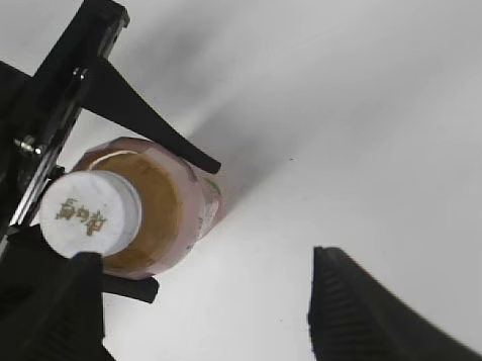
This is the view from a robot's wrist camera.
In which direction and by how much should the end effector translate sideways to align with the small round white plastic cap seen at x=91, y=215?
=> Left by 0.038 meters.
Estimate depth: the small round white plastic cap seen at x=91, y=215.
=> 0.166 meters.
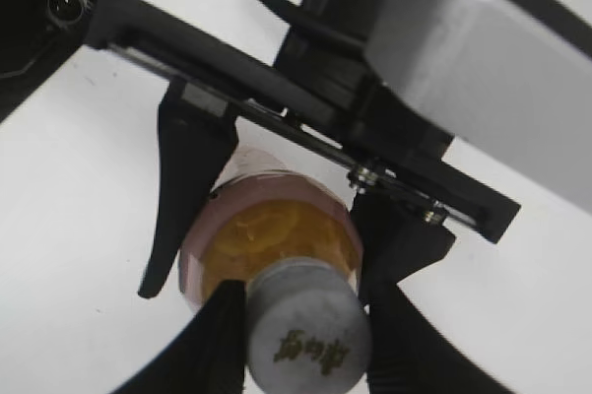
Estimate depth: the cap seen at x=308, y=344.
=> 0.108 meters.
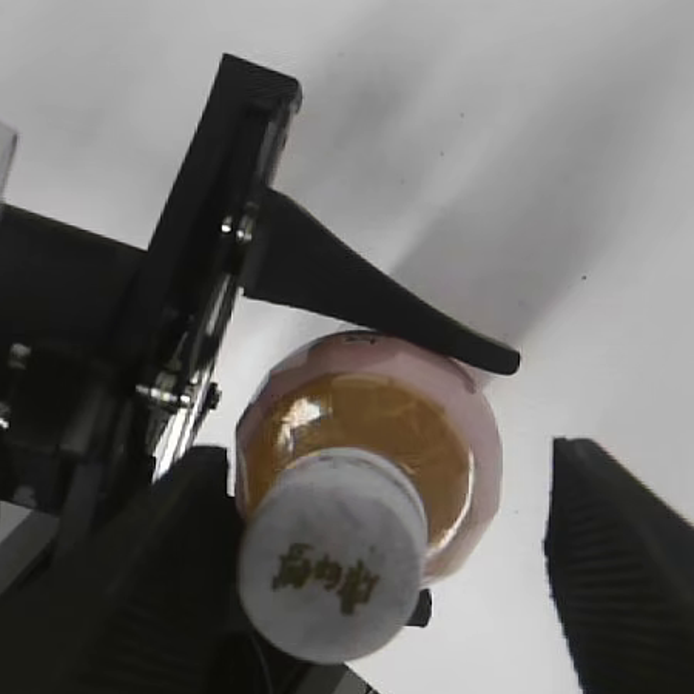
Estimate depth: the cap seen at x=333, y=555.
=> 0.122 meters.
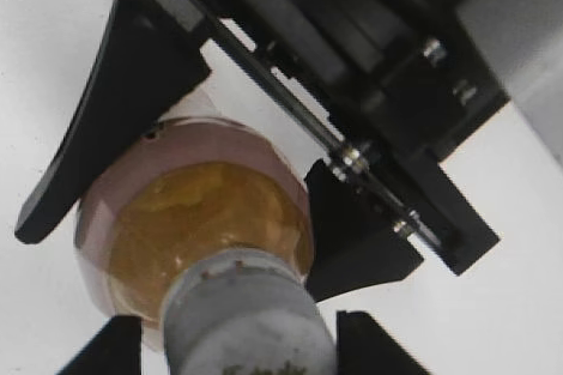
Estimate depth: the cap seen at x=242, y=362.
=> 0.100 meters.
